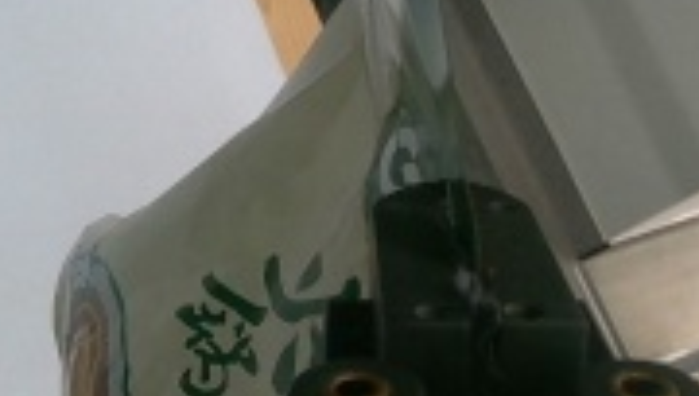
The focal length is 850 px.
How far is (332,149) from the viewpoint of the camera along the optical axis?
130 mm

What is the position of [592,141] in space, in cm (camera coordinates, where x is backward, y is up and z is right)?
(-172.1, 11.6, 49.9)

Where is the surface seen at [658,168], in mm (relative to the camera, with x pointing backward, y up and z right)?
(-1625, 57, 601)

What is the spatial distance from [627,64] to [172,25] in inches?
55.58

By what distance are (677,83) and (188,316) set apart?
1.588 metres

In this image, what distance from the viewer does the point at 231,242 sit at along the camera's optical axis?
5.74 inches

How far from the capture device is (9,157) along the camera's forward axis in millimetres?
318

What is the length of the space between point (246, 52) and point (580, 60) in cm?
141.8

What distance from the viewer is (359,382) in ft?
0.241

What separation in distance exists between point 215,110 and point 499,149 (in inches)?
56.02

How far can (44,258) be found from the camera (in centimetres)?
30.8

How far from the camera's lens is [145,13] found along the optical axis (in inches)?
15.40

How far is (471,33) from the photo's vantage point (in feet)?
6.138

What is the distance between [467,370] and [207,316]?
3.01 inches

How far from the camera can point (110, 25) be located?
37.5cm

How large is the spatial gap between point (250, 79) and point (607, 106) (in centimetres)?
139.7

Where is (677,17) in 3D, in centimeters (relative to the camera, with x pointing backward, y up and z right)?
(-156.5, 33.9, 61.6)

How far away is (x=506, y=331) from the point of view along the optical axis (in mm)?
79
